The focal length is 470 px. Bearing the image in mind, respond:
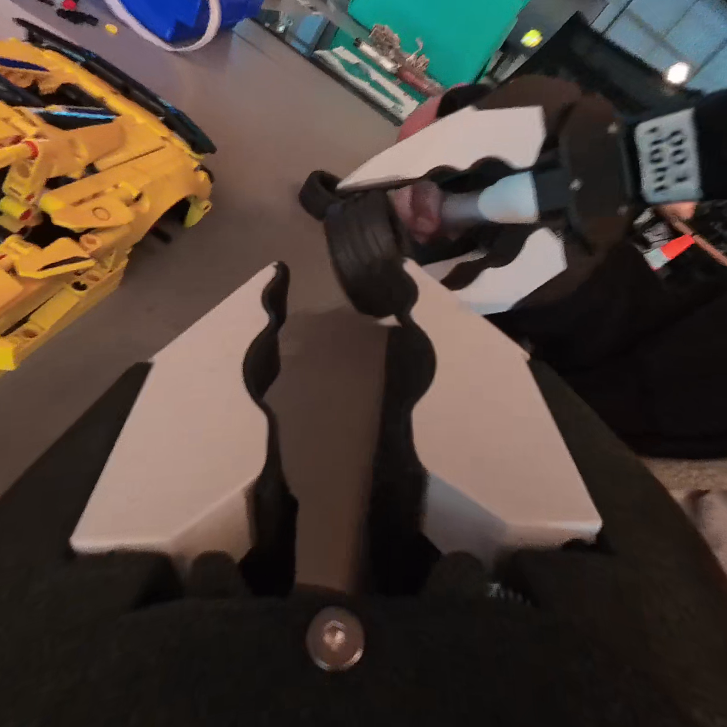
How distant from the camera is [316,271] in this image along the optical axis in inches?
12.28

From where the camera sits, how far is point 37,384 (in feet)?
0.549

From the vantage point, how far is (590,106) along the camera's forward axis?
0.208 meters

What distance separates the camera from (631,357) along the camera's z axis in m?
0.353

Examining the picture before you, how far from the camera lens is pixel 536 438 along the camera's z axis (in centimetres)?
8.1

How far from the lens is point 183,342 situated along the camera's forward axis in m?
0.098

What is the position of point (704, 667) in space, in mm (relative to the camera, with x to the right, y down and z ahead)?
(37, 32, 57)

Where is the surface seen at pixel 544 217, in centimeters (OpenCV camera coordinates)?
(8.7, -7.3, 22.3)

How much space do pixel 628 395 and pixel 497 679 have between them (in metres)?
0.341

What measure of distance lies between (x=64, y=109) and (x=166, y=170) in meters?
0.045

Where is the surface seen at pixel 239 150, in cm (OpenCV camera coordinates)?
(-9.9, -17.5, 35.7)

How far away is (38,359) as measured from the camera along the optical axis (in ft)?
0.568

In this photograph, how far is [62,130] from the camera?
15.8 centimetres

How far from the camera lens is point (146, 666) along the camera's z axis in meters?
0.051
